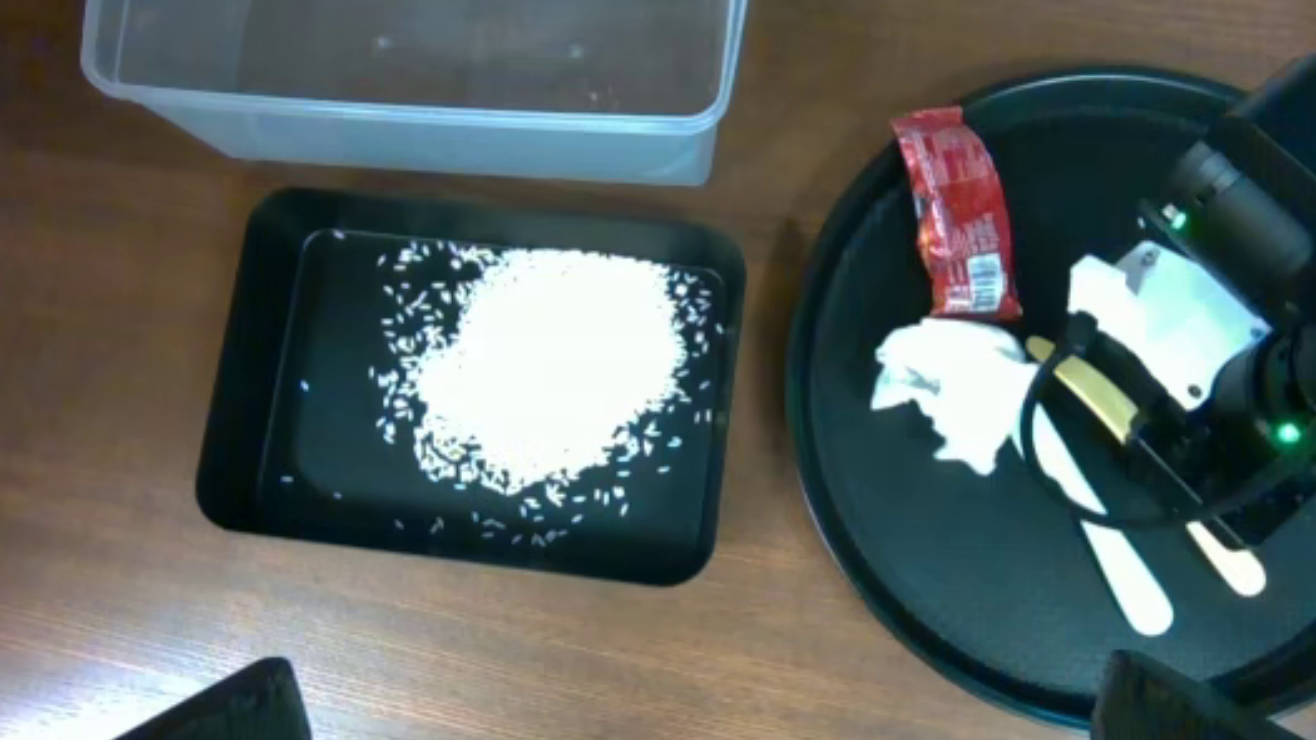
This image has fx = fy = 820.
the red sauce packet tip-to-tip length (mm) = 121
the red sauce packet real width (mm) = 45
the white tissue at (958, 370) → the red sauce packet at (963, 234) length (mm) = 74
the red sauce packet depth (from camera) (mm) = 432
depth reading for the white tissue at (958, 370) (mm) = 420
